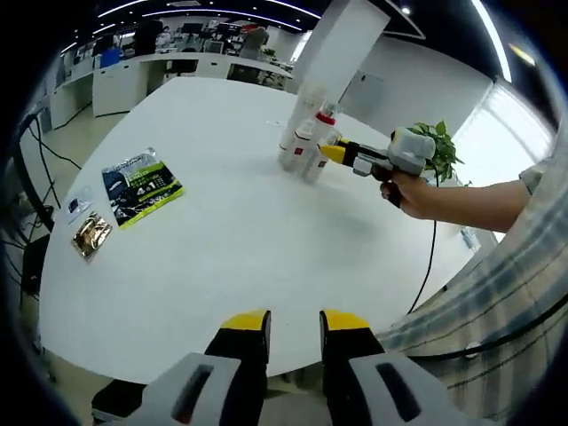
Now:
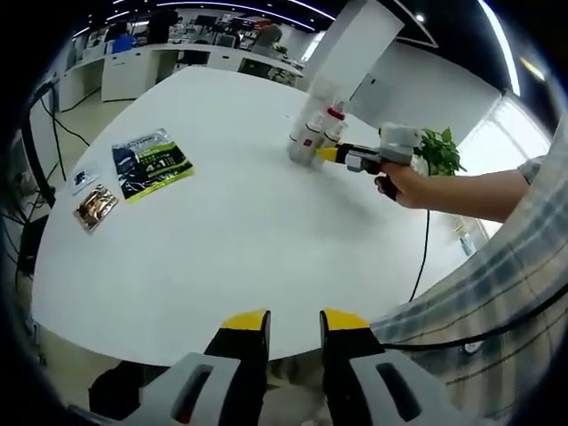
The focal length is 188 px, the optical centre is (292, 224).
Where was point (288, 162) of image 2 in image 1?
[280, 173]
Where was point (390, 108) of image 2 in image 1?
[382, 104]
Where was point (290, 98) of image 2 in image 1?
[280, 103]
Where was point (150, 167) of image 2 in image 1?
[140, 190]
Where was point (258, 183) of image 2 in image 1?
[250, 198]
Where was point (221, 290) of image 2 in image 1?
[219, 313]
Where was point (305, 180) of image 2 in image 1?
[299, 190]
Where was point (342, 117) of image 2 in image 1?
[332, 122]
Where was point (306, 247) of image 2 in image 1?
[302, 261]
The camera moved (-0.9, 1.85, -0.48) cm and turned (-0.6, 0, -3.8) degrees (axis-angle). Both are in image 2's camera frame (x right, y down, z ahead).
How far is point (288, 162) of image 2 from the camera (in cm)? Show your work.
Same point in image 1: (280, 173)
Lens distortion: small
Corrected for the turn = (280, 173) rotated by (0.6, 0, 3.8) degrees = (283, 170)
Shift in y = 170 − 162 = 8 px, too small to triangulate
Estimated depth ≈ 37.0 cm
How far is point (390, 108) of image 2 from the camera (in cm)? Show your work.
Same point in image 1: (382, 104)
Lens distortion: too large to triangulate
Estimated depth ≈ 230.8 cm
